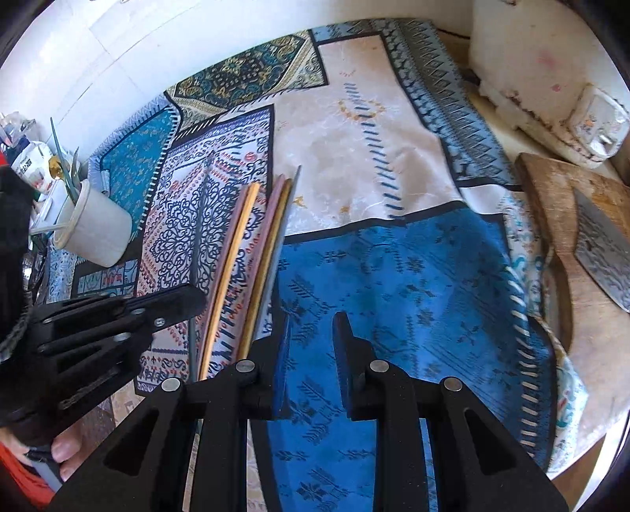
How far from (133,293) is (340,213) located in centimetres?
23.9

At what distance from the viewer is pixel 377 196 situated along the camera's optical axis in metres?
0.188

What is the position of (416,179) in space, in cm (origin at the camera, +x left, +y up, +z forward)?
(-9.1, 6.8, 18.2)

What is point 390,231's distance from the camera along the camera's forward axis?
175 mm

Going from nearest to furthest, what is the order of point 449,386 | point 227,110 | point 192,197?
1. point 449,386
2. point 192,197
3. point 227,110

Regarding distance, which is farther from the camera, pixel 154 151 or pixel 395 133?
pixel 154 151

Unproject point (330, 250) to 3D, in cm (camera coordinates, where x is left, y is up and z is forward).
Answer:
(-1.7, 0.7, 18.4)

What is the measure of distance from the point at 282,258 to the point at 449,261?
129 mm

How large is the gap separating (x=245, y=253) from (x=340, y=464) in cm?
18.5

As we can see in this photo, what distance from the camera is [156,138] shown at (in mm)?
326

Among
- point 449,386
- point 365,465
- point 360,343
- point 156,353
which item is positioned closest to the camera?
point 449,386

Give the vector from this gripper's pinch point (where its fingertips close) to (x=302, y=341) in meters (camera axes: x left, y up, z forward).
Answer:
(0.005, -0.021, 0.038)

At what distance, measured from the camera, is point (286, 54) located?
0.252m

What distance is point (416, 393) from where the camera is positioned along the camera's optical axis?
0.220 ft

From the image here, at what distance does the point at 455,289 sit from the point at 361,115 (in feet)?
0.631

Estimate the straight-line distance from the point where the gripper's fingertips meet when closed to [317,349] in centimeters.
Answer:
4.3

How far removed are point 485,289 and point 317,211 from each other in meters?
0.145

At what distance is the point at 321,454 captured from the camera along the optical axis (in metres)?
0.135

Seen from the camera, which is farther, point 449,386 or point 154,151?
point 154,151

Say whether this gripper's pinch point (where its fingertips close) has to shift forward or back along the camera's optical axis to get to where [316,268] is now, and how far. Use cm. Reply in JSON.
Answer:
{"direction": "forward", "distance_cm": 5.3}

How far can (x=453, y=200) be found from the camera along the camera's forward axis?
16.0 cm

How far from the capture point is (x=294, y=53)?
252 mm

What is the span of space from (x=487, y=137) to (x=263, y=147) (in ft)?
0.813

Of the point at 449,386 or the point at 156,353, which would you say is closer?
the point at 449,386

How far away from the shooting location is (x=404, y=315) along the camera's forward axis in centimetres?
15.3

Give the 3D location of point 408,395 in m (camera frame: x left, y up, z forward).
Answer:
(-0.031, -0.042, 0.062)

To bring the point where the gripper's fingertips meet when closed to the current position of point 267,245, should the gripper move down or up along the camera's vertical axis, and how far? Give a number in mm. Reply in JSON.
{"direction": "up", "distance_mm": 48}
